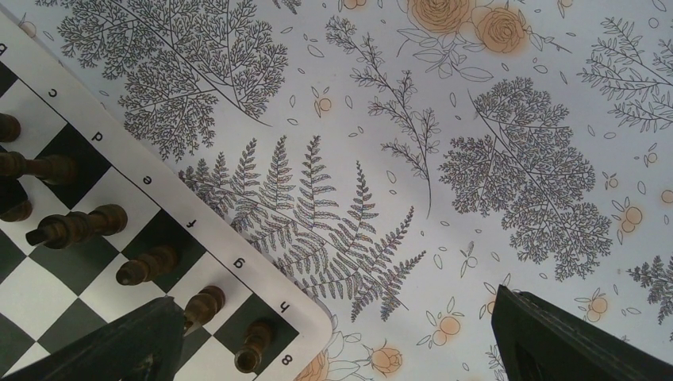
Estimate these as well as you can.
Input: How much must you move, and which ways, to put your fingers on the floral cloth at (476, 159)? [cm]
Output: right: 7.9, up: 0.2 and forward: 12.6
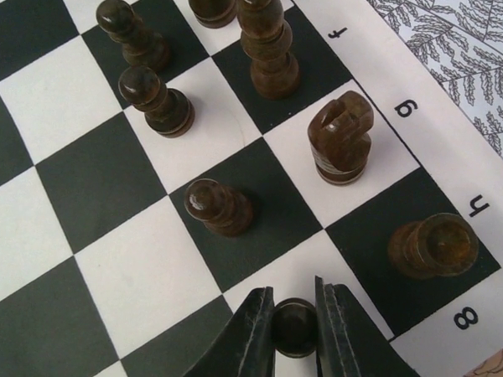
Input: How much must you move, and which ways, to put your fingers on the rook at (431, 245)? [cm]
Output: right: 2.9, up: 2.4 and back: 0.5
